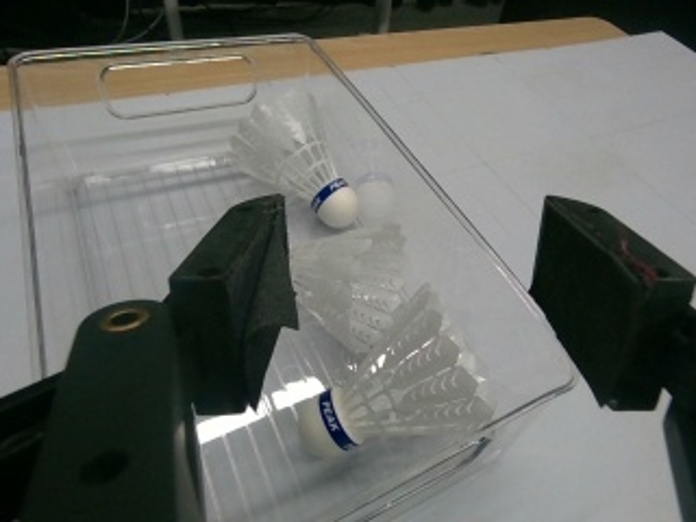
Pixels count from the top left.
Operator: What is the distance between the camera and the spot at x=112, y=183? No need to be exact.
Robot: 0.30 meters
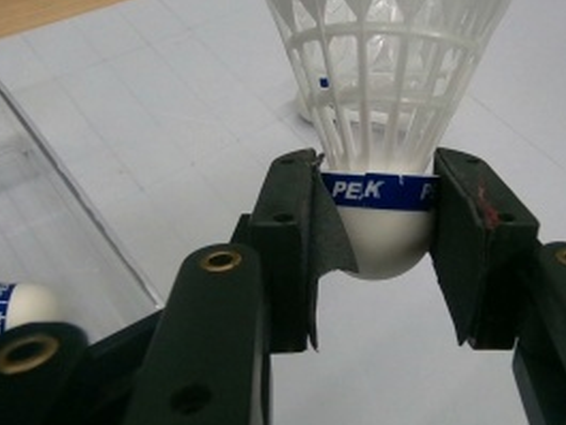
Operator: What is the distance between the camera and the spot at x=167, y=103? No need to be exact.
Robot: 0.29 meters
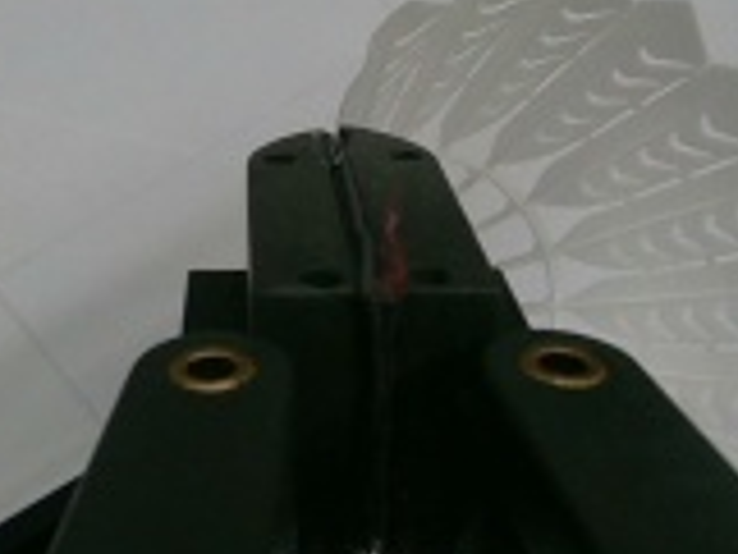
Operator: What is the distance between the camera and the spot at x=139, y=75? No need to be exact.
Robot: 0.22 meters
